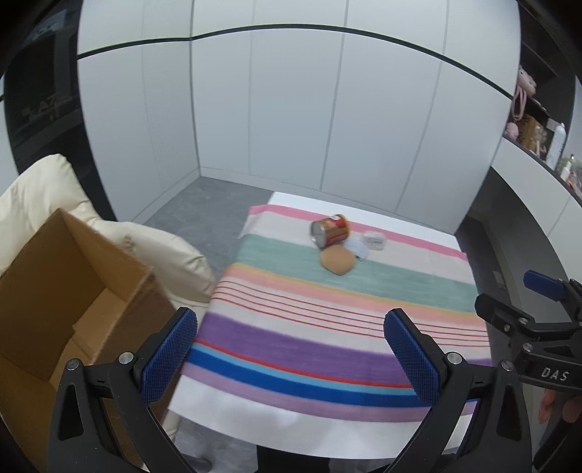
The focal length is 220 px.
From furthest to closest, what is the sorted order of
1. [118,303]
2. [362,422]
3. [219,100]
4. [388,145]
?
[219,100], [388,145], [118,303], [362,422]

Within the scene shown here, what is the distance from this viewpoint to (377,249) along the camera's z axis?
45.7cm

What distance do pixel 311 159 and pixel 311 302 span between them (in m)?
0.997

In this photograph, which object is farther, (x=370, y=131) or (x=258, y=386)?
(x=370, y=131)

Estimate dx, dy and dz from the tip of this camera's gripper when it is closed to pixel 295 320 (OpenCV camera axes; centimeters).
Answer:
(1.0, 8.0, 20.2)

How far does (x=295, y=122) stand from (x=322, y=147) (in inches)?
7.86

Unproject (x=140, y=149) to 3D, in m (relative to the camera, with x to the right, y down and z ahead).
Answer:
(-0.789, -0.510, 0.910)

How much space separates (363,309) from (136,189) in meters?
1.225

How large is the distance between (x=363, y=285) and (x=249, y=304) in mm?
205

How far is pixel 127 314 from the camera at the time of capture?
0.484 ft

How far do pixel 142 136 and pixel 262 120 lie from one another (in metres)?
0.673

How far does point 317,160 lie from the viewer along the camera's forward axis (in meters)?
1.163

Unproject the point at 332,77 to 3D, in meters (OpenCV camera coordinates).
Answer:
(0.204, -0.797, 0.823)

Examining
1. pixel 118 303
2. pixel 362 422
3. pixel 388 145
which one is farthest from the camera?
pixel 388 145

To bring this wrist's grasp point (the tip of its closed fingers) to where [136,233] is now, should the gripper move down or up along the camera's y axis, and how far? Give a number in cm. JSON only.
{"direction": "up", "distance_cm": 5.6}

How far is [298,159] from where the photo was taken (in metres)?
1.199

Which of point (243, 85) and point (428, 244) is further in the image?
point (243, 85)

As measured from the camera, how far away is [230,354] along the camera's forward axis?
0.283m

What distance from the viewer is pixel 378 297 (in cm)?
37.0

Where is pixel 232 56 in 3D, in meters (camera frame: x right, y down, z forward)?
(-0.308, -1.024, 0.859)

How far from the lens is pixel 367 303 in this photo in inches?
14.24

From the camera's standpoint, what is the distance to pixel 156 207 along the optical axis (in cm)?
118.9

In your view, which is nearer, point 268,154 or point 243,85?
point 243,85

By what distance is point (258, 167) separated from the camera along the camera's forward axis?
132.3 cm

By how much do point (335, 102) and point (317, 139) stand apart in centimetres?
23.2

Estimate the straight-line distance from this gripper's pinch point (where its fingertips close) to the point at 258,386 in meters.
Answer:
0.202

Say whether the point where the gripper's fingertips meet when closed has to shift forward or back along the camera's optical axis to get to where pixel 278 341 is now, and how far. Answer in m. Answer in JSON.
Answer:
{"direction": "forward", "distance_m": 0.175}
